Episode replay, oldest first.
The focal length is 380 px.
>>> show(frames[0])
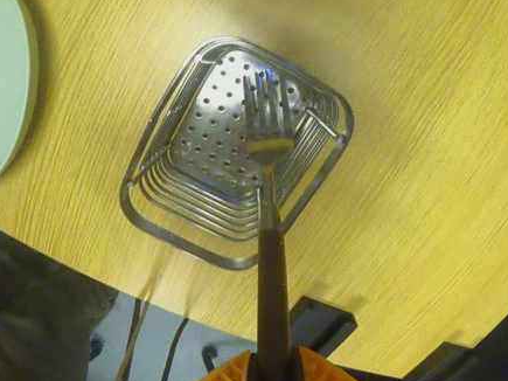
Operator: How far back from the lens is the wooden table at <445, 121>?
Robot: 24.6 cm or so.
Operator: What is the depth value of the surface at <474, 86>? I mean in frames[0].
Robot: The surface at <474, 86> sits about 23.6 cm away.
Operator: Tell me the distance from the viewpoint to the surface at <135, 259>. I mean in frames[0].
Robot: The camera is 29.0 cm from the surface at <135, 259>.
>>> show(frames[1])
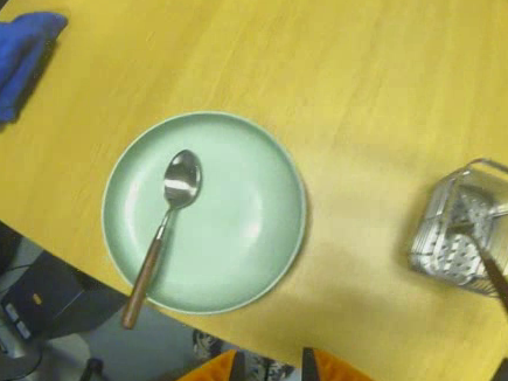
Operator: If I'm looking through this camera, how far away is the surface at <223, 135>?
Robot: 38.2 cm from the camera.
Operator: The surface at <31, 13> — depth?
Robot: It's about 47.3 cm away.
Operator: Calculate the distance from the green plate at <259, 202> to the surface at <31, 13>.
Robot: My estimate is 50.7 cm.
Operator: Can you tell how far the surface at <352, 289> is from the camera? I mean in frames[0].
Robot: 29.6 cm.
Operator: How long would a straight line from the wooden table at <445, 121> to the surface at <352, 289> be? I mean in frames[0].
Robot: Roughly 16.8 cm in a straight line.
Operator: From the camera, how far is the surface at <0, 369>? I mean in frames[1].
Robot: Roughly 102.2 cm.
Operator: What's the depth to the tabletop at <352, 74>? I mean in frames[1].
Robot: Somewhere near 37.8 cm.
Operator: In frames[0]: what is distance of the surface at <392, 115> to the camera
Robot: Its depth is about 24.5 cm.
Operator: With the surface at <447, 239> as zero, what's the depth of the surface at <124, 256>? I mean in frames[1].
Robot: 5.5 cm more distance.
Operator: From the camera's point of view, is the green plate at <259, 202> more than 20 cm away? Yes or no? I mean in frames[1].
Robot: yes
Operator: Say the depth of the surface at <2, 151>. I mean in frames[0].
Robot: Maybe 24.3 cm.
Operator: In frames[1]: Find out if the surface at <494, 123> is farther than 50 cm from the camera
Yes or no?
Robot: no
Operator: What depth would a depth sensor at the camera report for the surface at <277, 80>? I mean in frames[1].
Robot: Estimated at 39.2 cm.
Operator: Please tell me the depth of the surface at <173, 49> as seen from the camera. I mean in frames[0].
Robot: I'd estimate 23.2 cm.
